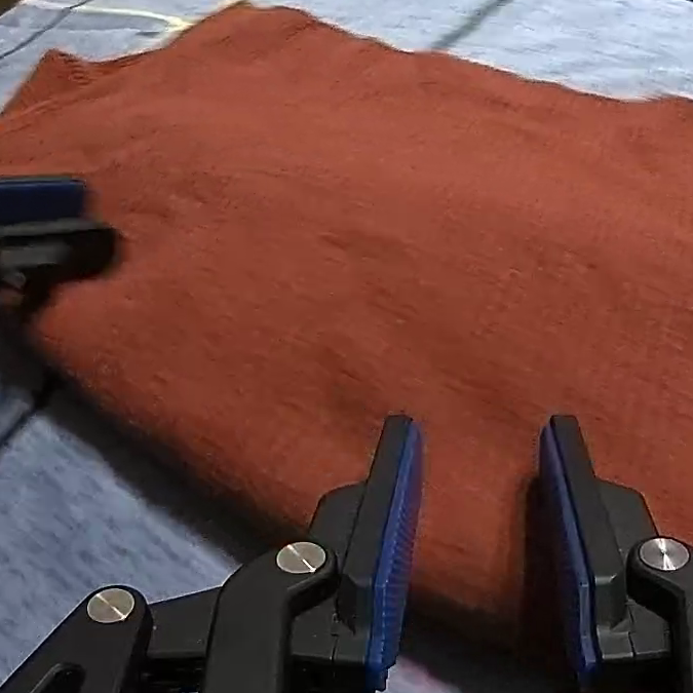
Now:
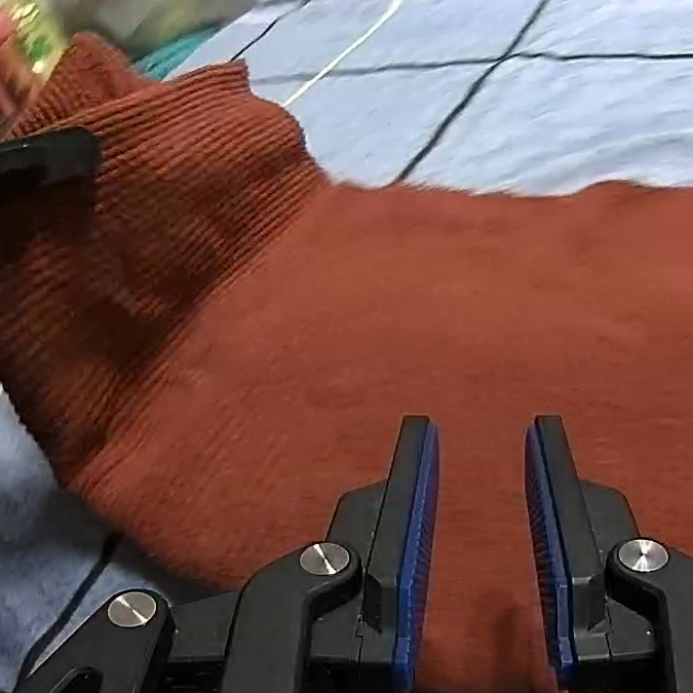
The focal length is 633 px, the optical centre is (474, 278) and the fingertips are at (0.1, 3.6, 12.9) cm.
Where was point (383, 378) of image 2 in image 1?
[417, 236]
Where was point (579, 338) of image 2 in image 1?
[642, 237]
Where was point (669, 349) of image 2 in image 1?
out of view
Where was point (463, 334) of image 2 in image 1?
[512, 207]
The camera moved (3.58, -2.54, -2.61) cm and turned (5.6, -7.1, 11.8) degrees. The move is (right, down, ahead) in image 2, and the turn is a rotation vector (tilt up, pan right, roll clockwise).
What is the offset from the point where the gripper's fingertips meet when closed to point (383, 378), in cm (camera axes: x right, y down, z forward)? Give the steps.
Match in image 1: (417, 236)
Lens distortion: small
Corrected for the turn = (417, 236) rotated by (-5.6, 7.1, -11.8) degrees = (494, 302)
Disparity in x = 494 - 383 = 111 px
Pixels from centre = 494 - 474 = 20 px
Depth = (focal length * move right - pixels from centre * move ahead) / disparity = (633 * 3.58 - 20 * (-2.61)) / 111 = (2266.14 - (-52.2)) / 111 = 2318.34 / 111 = 20.9 cm
Right of the camera = (x - centre x) * depth / focal length = (383 - 474) * 20.9 / 633 = -3.0 cm
Down from the camera = (y - centre y) * depth / focal length = (378 - 278) * 20.9 / 633 = 3.3 cm
From the fingertips = (right, down, depth) - fingertips = (-3.0, 3.3, 20.9) - (0.1, 3.6, 12.9) = (-3.1, -0.3, 8.0) cm
Would the fingertips close on that exact spot? no
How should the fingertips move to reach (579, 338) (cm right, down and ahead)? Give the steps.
Match in image 1: (642, 237)
Lens distortion: small
Corrected for the turn = (642, 237) rotated by (-5.6, 7.1, -11.8) degrees = (722, 255)
Disparity in x = 722 - 579 = 143 px
Pixels from centre = 722 - 474 = 248 px
Depth = (focal length * move right - pixels from centre * move ahead) / disparity = (633 * 3.58 - 248 * (-2.61)) / 143 = (2266.14 - (-647.28)) / 143 = 2913.42 / 143 = 20.4 cm
Right of the camera = (x - centre x) * depth / focal length = (579 - 474) * 20.4 / 633 = 3.4 cm
Down from the camera = (y - centre y) * depth / focal length = (338 - 278) * 20.4 / 633 = 1.9 cm
From the fingertips = (right, down, depth) - fingertips = (3.4, 1.9, 20.4) - (0.1, 3.6, 12.9) = (3.3, -1.7, 7.5) cm
Would the fingertips close on that exact spot? no
